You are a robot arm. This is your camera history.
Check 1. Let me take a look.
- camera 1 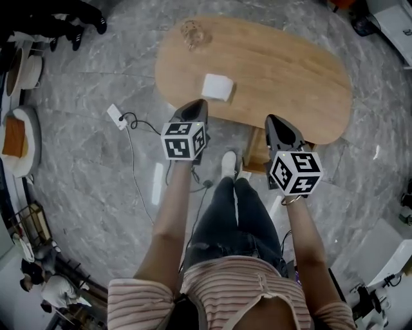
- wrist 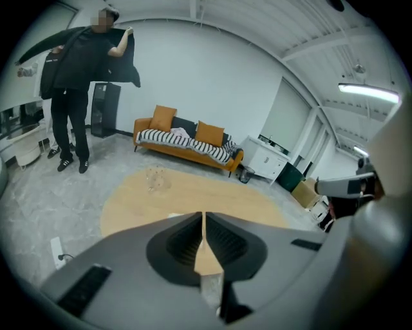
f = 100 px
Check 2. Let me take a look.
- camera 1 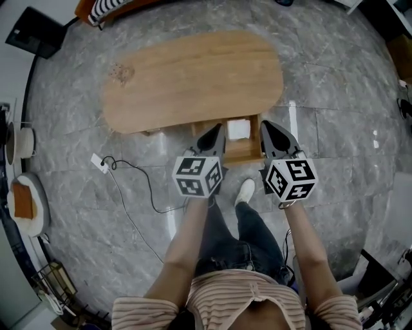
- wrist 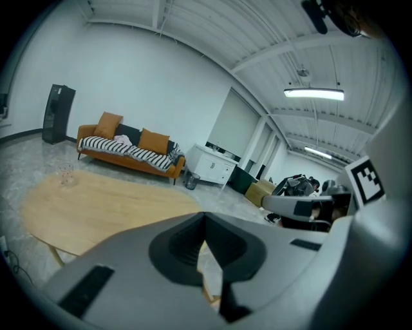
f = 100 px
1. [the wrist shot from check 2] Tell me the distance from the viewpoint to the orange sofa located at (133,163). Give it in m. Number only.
1.2
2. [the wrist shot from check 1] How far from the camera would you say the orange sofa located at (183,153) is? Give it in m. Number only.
1.4
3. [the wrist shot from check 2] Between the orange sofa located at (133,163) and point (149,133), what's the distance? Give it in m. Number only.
0.6
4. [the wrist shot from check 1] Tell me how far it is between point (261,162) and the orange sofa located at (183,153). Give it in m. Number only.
1.5
